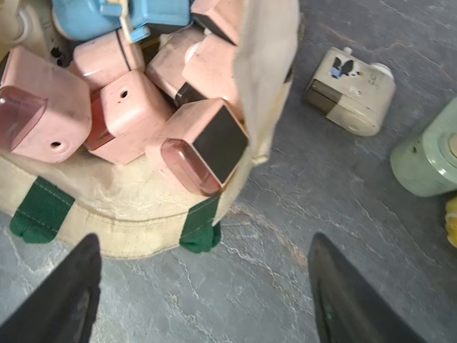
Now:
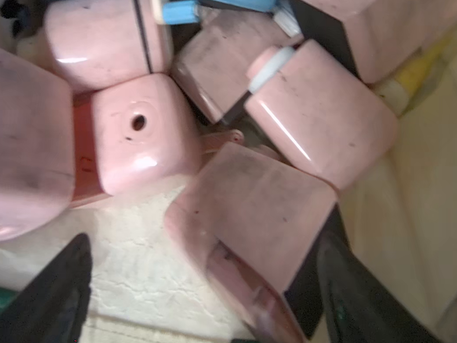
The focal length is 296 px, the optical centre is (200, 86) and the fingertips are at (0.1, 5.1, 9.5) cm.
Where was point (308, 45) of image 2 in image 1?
[208, 36]
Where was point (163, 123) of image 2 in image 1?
[136, 91]
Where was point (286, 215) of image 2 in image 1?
[199, 116]
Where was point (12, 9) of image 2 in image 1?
[56, 53]
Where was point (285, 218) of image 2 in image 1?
[198, 117]
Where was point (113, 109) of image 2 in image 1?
[111, 91]
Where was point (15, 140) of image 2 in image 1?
[62, 96]
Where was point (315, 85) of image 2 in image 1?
[212, 53]
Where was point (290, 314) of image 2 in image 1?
[203, 163]
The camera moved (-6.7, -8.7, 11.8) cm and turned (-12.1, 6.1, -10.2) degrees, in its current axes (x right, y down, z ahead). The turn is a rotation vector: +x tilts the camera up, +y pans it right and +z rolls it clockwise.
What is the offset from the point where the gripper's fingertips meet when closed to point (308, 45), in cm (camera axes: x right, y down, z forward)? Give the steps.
Match in image 1: (208, 36)
Lens distortion: small
Corrected for the turn = (208, 36) rotated by (12.1, -6.1, 10.2) degrees = (191, -32)
Disparity in x = 191 - 308 = -117 px
Pixels from centre = 191 - 200 = -9 px
Depth = (focal length · move right - pixels from centre · move ahead) / disparity = (296 · (-6.7) - (-9) · 11.8) / (-117) = (-1983.2 - (-106.2)) / (-117) = -1877 / (-117) = 16.0 cm
Right of the camera = (x - centre x) · depth / focal length = (308 - 200) · 16.0 / 296 = 5.8 cm
Down from the camera = (y - centre y) · depth / focal length = (45 - 86) · 16.0 / 296 = -2.2 cm
Offset = (right, down, depth) - fingertips = (5.8, -2.2, 16.0) - (0.1, 5.1, 9.5) = (5.7, -7.3, 6.5) cm
Between the fingers? no
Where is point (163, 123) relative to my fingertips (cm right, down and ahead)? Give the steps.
Match in image 1: (136, 91)
Lens distortion: small
Corrected for the turn = (136, 91) rotated by (12.1, -6.1, 10.2) degrees = (106, 12)
Disparity in y = 12 - 123 = -111 px
Pixels from centre = 12 - 86 = -74 px
Depth = (focal length · move down - pixels from centre · move ahead) / disparity = (296 · (-8.7) - (-74) · 11.8) / (-111) = (-2575.2 - (-873.2)) / (-111) = -1702 / (-111) = 15.3 cm
Right of the camera = (x - centre x) · depth / focal length = (163 - 200) · 15.3 / 296 = -1.9 cm
Down from the camera = (y - centre y) · depth / focal length = (123 - 86) · 15.3 / 296 = 1.9 cm
Offset = (right, down, depth) - fingertips = (-1.9, 1.9, 15.3) - (0.1, 5.1, 9.5) = (-2.0, -3.2, 5.8) cm
Between the fingers? no
